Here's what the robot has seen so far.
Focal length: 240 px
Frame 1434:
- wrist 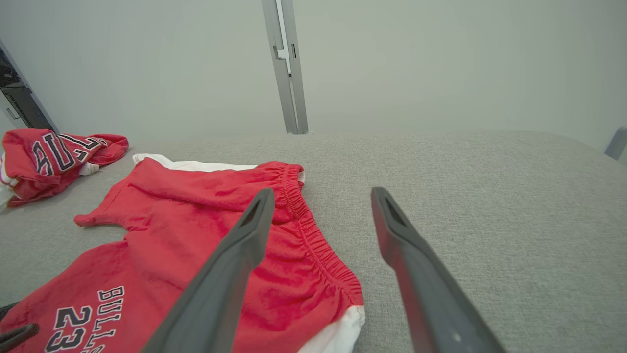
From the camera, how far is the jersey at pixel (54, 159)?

Approximately 14.2 in

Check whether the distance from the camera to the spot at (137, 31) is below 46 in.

Yep

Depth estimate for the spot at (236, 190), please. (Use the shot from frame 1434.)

Approximately 9.7 in

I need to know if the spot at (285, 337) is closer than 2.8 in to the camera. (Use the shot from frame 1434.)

Nope

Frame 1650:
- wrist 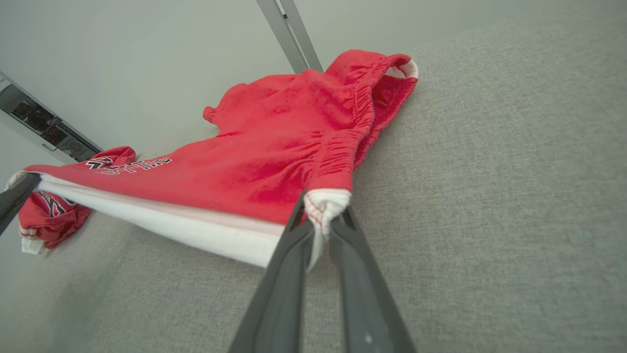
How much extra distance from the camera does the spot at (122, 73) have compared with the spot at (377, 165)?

Approximately 21.7 in

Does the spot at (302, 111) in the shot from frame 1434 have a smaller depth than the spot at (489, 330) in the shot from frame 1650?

Nope

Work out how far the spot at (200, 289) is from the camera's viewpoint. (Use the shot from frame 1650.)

Approximately 7.3 in

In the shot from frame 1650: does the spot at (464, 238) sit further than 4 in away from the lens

Yep

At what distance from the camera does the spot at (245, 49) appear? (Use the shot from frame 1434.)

Approximately 27.3 in

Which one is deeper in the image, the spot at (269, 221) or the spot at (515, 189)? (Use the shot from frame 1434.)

The spot at (515, 189)

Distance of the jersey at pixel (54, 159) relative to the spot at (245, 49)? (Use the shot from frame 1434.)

Approximately 20.4 in

